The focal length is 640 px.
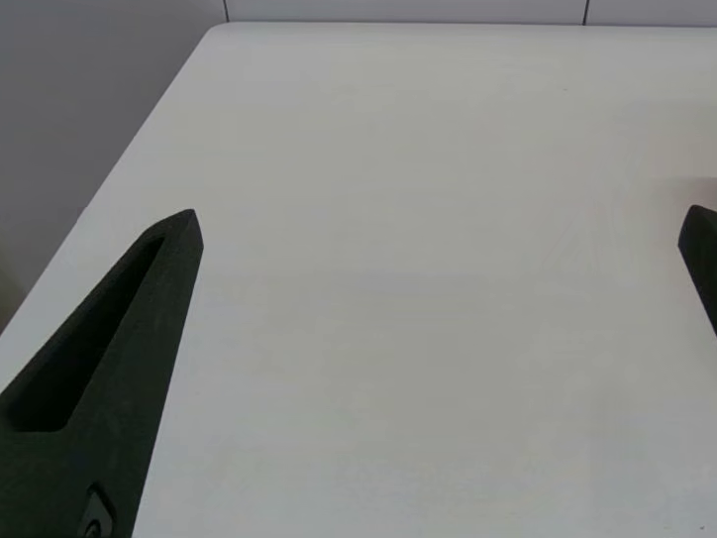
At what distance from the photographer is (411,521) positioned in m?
0.29

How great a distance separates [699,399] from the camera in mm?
329

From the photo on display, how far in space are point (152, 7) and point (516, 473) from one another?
25.46 inches

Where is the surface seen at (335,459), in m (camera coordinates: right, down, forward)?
(-0.011, 0.092, 0.313)

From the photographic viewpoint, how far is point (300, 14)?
0.71 metres

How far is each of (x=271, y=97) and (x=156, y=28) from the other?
246 millimetres

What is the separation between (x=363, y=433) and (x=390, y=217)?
0.17 metres

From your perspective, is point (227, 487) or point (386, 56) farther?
point (386, 56)

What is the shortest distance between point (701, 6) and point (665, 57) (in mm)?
102

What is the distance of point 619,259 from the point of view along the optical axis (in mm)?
411

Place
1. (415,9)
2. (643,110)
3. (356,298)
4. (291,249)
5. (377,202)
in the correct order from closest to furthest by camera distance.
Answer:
1. (356,298)
2. (291,249)
3. (377,202)
4. (643,110)
5. (415,9)

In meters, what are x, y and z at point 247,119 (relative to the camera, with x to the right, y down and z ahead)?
(-0.094, -0.129, 0.553)

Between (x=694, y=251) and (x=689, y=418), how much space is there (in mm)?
247

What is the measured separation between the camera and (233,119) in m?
0.55

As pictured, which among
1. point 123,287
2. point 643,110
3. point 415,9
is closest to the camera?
point 123,287

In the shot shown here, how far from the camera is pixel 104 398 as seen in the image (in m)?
0.08

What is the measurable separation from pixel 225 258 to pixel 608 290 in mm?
246

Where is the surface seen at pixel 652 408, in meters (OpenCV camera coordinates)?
(0.154, 0.073, 0.326)

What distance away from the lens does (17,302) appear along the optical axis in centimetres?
117.6

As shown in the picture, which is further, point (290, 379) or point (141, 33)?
point (141, 33)

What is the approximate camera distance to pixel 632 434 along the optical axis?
31.5cm

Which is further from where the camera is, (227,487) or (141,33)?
(141,33)

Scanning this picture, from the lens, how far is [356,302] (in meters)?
0.39
